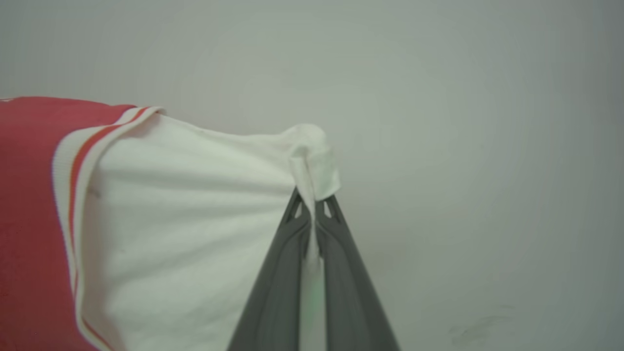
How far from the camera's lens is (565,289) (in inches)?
13.17

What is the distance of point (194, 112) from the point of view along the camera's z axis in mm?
226

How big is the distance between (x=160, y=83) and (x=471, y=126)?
1.021 ft

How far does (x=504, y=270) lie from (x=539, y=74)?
0.25 meters

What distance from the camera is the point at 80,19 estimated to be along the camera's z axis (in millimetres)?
197

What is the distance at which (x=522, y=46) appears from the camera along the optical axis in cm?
21.9

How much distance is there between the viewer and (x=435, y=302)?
12.80 inches

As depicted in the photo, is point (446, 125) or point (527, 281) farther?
point (527, 281)

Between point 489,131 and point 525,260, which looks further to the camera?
point 525,260

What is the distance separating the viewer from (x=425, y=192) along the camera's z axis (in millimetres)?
266

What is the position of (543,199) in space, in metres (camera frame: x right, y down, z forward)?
(0.286, 0.033, 0.278)

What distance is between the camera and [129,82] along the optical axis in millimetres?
215

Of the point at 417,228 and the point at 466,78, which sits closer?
the point at 466,78

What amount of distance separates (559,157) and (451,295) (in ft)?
0.71

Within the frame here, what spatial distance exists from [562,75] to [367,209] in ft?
0.81

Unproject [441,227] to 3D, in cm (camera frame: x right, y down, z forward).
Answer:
(15.9, 6.6, 28.3)

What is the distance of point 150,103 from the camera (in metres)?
0.22

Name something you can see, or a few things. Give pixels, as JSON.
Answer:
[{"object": "garment", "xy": [194, 214]}]
